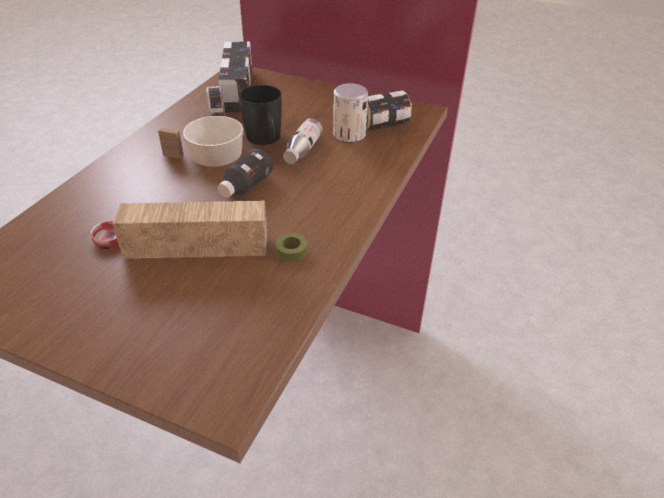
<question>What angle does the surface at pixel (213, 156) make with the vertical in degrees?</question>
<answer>8</answer>
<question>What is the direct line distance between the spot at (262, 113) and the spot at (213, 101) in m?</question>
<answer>0.136</answer>
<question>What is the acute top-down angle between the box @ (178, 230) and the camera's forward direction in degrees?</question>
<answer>87</answer>
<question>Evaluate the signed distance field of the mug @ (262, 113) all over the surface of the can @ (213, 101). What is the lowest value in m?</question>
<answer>0.048</answer>
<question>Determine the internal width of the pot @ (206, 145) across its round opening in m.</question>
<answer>0.120</answer>
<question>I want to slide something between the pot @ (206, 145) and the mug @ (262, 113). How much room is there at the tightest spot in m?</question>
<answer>0.015</answer>
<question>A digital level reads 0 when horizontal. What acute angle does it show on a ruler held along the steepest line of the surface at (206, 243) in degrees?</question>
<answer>90</answer>
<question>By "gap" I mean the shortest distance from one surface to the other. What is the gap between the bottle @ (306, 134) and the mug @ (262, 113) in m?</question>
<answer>0.030</answer>
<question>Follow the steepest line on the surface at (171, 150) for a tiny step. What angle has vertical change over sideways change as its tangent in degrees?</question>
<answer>90</answer>
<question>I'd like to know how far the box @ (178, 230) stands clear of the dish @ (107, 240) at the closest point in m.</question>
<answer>0.006</answer>
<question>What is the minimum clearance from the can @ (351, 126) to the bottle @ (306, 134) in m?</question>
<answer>0.026</answer>
